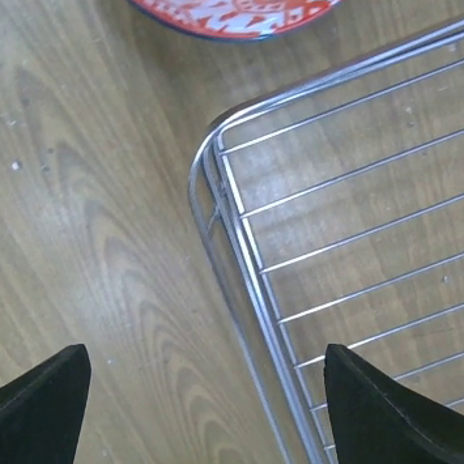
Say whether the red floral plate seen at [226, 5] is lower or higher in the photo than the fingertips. Higher
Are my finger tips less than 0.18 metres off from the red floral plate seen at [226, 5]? Yes
